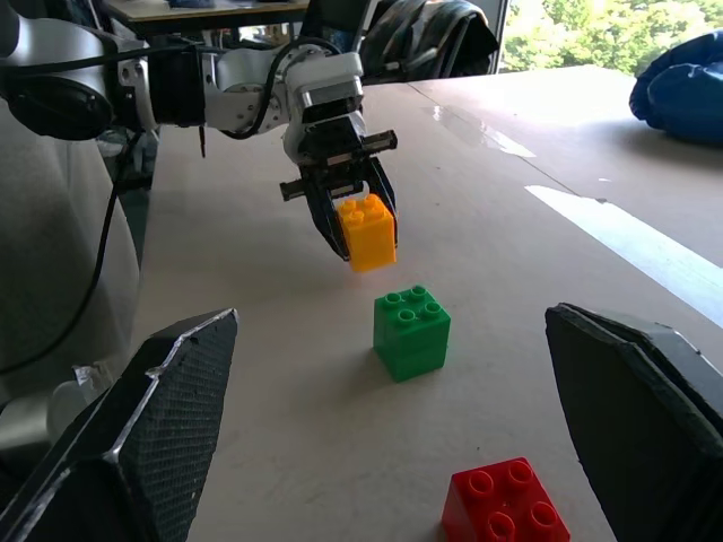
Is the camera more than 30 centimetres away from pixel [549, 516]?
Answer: nope
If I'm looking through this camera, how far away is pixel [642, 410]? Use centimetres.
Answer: 6.7 centimetres
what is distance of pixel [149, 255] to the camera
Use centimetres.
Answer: 35.1 centimetres
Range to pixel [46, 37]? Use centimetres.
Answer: 30.1 centimetres
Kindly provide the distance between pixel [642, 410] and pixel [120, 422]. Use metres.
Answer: 0.076 metres
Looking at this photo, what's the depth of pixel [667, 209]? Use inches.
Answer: 15.3 inches
